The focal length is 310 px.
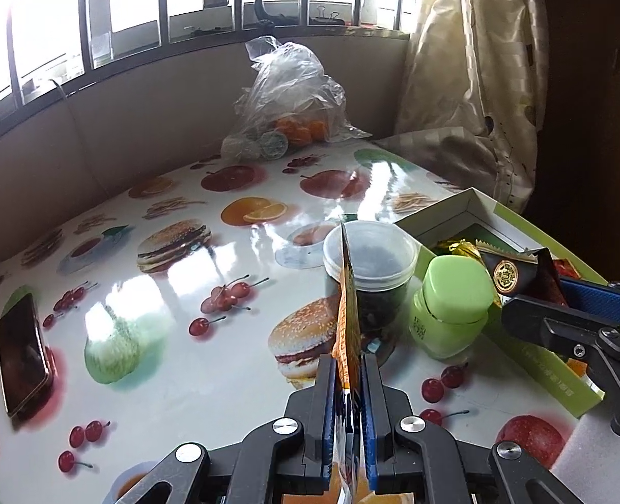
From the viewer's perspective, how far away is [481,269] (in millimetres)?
199

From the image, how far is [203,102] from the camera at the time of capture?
1.653ft

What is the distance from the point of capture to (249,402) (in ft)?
0.652

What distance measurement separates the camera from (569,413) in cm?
16.1

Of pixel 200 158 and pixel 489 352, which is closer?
pixel 489 352

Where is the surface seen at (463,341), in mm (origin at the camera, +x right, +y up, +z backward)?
(110, -63, -199)

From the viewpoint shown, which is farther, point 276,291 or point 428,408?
point 276,291

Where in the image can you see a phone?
(23,355)

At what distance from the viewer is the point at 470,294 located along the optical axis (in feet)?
0.608

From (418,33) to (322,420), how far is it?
33.61 inches

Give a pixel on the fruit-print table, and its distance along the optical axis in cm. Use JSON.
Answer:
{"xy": [168, 391], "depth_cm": 20.4}

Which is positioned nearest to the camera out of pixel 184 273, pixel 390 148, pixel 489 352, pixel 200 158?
pixel 489 352

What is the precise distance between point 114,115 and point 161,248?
29.5 centimetres

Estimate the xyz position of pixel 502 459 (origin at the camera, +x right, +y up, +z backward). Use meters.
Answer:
(0.046, -0.049, -0.052)

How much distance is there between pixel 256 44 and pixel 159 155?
25.3 cm

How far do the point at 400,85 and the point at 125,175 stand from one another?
679mm

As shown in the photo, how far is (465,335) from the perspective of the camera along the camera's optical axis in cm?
19.6

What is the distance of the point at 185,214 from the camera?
388 millimetres

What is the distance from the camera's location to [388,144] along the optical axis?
2.330 feet
